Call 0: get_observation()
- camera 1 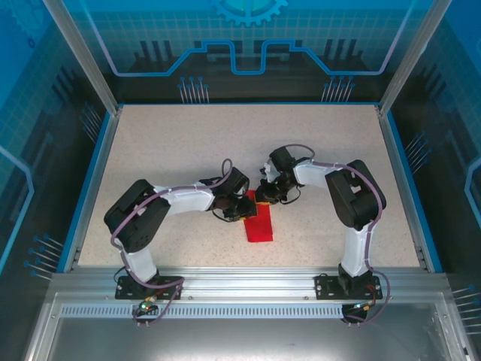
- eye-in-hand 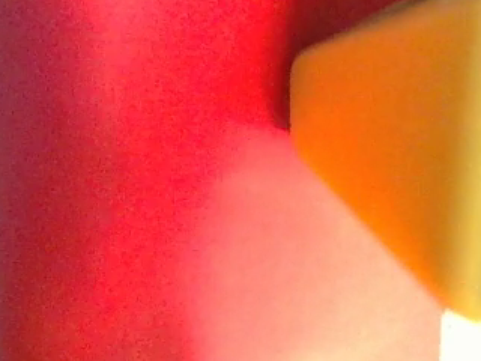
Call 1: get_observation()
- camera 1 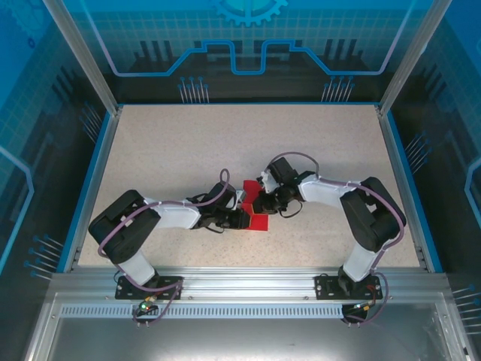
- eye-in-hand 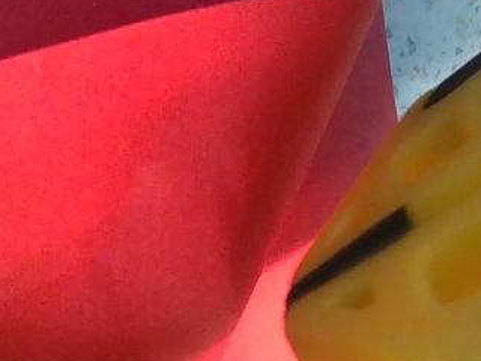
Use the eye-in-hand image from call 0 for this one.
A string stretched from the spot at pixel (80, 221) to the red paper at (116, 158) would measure 0.9 centimetres.
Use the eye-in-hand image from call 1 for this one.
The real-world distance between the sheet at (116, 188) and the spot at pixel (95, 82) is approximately 1.4 centimetres.
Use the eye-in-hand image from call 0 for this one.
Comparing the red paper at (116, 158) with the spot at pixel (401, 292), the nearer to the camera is the red paper at (116, 158).
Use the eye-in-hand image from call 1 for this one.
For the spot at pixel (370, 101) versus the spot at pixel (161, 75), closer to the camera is the spot at pixel (161, 75).
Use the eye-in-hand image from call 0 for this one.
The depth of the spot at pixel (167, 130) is 7.6 centimetres.
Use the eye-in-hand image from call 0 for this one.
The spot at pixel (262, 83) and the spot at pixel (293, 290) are 3.4 centimetres apart.
